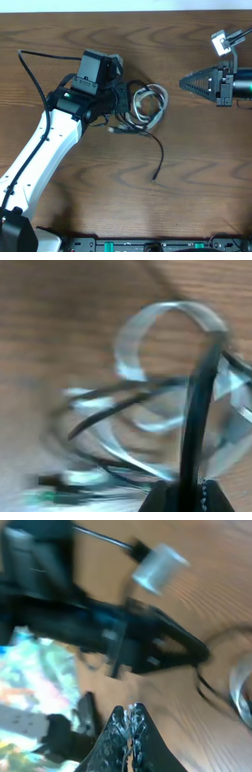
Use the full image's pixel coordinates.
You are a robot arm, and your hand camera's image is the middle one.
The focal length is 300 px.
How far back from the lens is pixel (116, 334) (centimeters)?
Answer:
26.1 centimeters.
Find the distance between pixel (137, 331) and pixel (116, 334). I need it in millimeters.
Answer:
19 millimeters.
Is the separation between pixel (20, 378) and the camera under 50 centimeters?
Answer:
Yes.
